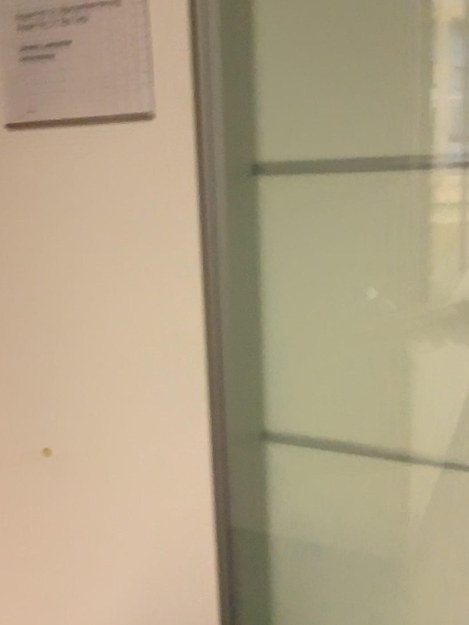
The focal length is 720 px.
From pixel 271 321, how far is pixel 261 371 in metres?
0.07

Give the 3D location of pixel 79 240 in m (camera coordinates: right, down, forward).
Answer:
(-0.19, -0.09, 0.89)

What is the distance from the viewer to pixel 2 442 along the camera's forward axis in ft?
3.35

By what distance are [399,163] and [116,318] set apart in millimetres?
384

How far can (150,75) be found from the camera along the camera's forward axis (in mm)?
801

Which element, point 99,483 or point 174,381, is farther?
point 99,483

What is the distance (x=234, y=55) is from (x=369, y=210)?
0.24 m

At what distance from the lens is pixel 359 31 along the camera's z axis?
0.80 meters

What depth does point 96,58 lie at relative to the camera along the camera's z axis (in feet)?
2.69

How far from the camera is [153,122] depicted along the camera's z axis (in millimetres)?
815

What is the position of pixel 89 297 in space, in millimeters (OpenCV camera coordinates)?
(-182, -18, 901)

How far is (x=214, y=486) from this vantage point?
88 cm

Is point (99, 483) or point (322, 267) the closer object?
point (322, 267)

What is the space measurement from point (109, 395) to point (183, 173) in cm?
30

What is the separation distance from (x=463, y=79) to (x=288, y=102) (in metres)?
0.20

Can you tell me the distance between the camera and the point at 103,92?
2.71 feet

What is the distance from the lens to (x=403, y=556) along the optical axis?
0.93 metres

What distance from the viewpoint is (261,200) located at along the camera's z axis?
34.4 inches

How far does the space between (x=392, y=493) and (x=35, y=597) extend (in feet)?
1.80

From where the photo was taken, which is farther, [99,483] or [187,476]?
[99,483]

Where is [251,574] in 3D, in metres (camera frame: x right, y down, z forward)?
(0.02, 0.35, 0.96)
